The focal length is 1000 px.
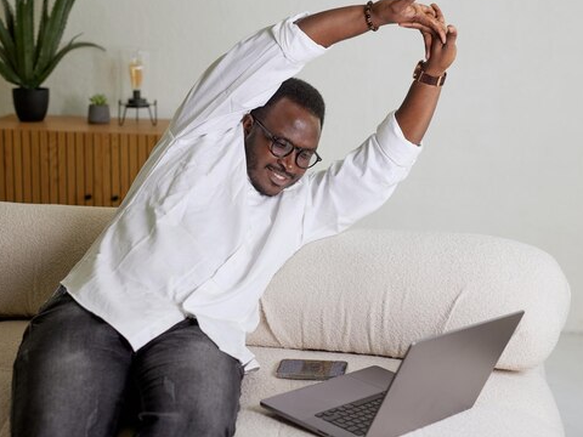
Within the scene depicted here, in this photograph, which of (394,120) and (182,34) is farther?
(182,34)

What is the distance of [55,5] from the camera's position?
3745mm

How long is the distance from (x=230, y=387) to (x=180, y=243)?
34 cm

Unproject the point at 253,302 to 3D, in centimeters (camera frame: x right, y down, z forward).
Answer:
(-8, 18, 216)

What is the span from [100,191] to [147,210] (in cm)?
164

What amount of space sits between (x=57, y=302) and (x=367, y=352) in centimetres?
72

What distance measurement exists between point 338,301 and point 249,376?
27cm

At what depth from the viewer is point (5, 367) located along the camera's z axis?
2.14m

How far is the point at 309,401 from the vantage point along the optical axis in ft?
6.51

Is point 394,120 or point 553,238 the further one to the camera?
point 553,238

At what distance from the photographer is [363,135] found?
3.96 m

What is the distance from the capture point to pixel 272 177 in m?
2.23

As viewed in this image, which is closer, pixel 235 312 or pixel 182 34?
pixel 235 312

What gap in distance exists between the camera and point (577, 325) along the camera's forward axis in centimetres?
398

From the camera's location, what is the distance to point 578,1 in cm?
375

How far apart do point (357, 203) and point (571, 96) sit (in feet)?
5.97

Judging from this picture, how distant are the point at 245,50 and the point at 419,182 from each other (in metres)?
1.93

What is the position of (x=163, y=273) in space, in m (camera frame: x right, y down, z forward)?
(-0.26, 0.11, 2.04)

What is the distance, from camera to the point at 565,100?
383 centimetres

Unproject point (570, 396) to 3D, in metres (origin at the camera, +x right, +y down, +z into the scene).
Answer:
(0.92, 0.59, 3.32)

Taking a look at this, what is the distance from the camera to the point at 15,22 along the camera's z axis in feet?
12.8
